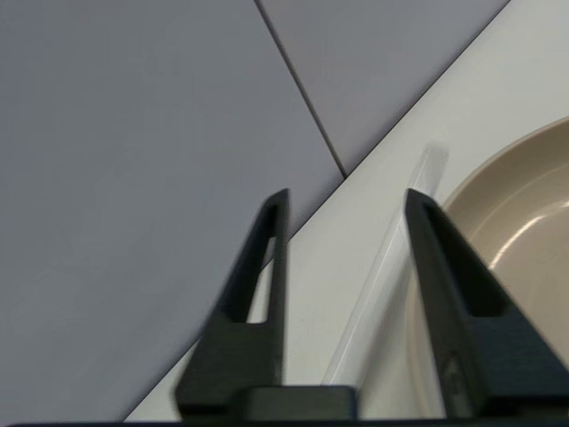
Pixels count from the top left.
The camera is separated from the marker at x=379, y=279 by 22 cm.
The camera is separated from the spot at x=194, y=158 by 22 cm.
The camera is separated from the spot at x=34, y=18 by 17 cm.
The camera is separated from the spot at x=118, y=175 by 20 cm.
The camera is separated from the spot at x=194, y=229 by 24 cm.
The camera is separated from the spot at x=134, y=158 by 20 cm.
